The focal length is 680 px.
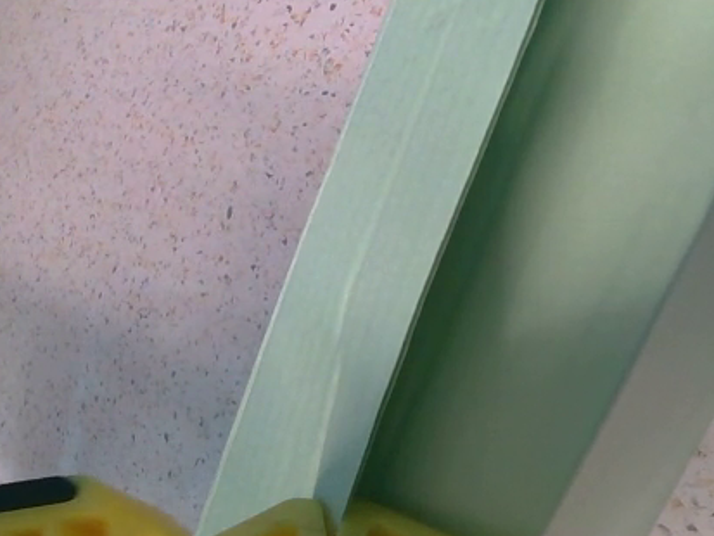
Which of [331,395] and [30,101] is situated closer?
[331,395]

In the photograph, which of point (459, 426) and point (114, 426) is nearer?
point (459, 426)

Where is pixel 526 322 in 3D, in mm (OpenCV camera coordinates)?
(22, 7, 88)

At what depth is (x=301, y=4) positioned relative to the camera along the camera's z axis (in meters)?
0.27

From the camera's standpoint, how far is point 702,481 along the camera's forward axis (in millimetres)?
159

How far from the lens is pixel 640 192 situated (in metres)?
0.08

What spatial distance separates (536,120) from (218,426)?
220 millimetres

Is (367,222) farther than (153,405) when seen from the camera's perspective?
No

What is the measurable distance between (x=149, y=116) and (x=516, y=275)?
291 mm

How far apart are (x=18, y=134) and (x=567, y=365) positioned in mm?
460

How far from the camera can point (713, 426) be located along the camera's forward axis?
0.16m

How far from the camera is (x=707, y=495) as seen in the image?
0.16 metres

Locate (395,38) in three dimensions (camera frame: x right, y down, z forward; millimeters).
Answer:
(5, -32, 95)

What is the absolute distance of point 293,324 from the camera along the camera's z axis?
100mm

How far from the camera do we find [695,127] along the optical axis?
0.08 meters

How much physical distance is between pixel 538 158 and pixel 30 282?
398 mm

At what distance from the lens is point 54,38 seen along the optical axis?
0.43 m
